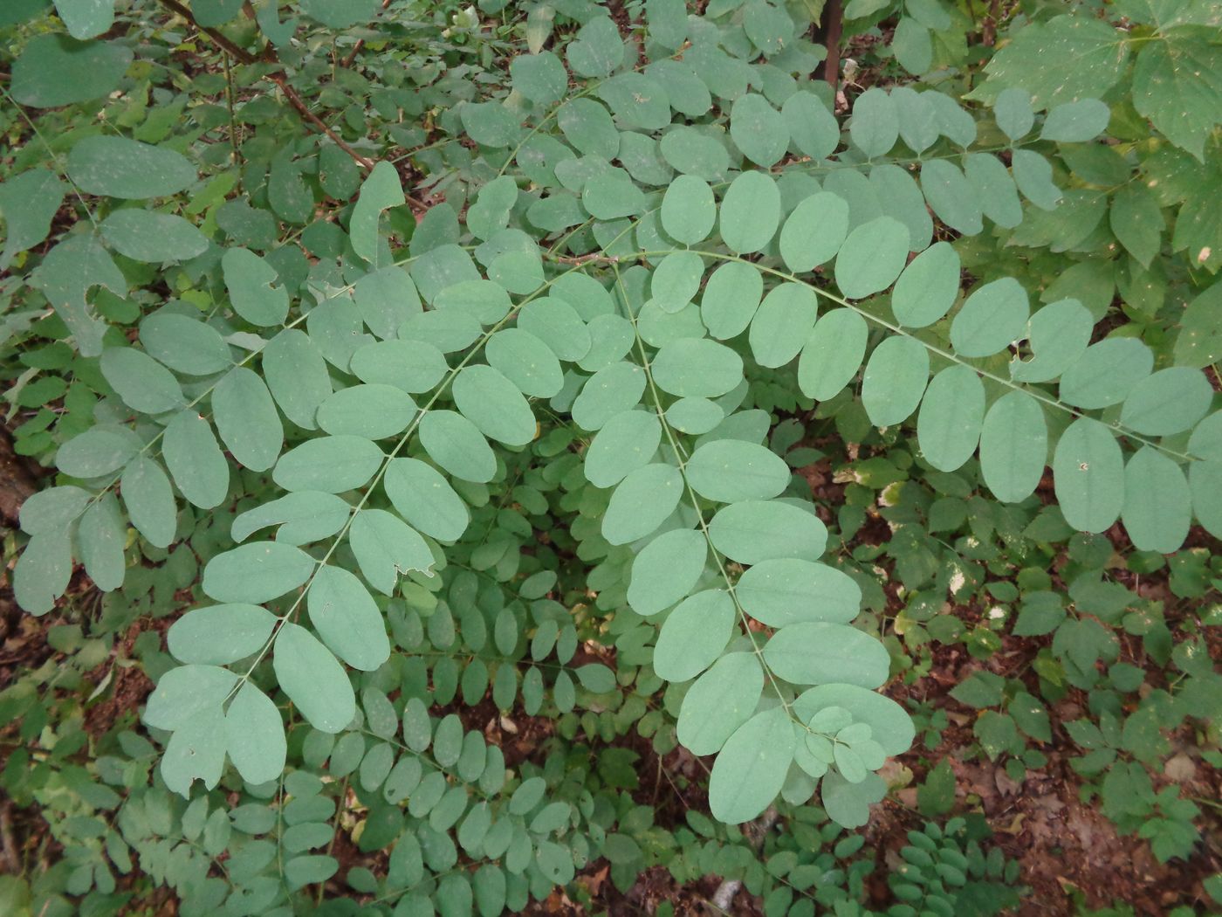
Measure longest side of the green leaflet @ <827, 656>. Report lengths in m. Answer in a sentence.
It's 0.040 m long.

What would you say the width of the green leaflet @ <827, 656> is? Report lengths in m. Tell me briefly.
Somewhere near 0.019 m.

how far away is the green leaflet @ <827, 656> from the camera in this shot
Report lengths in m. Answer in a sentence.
The green leaflet @ <827, 656> sits about 0.268 m away.

